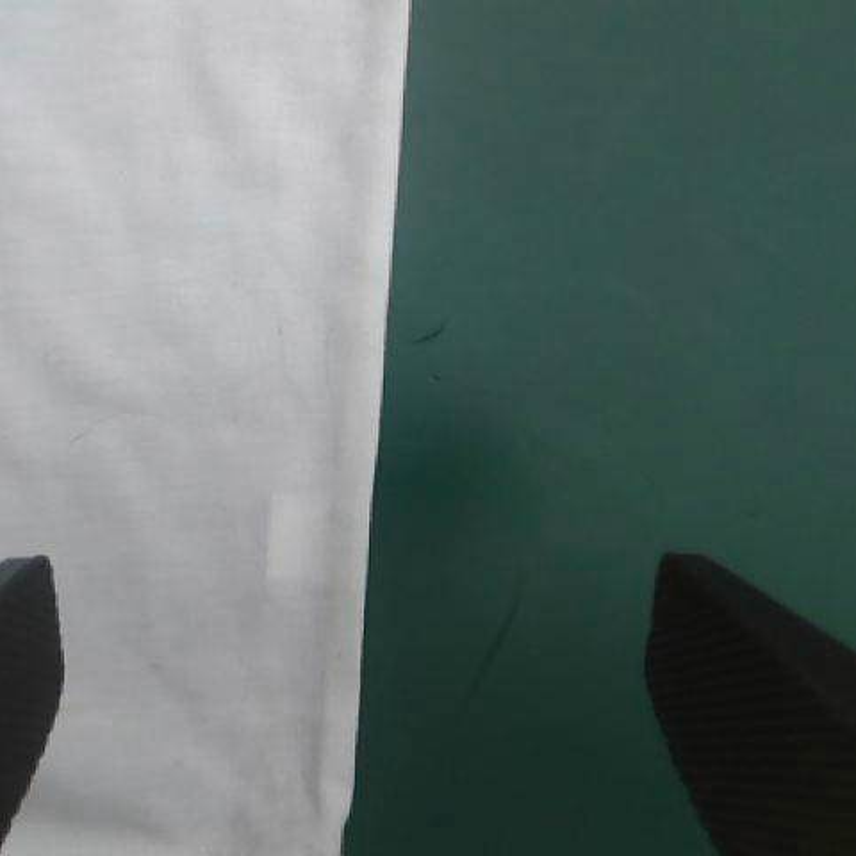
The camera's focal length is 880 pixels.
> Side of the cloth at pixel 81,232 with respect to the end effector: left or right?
Left
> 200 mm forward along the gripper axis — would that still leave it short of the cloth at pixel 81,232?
No
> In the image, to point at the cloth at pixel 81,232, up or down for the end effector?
Up
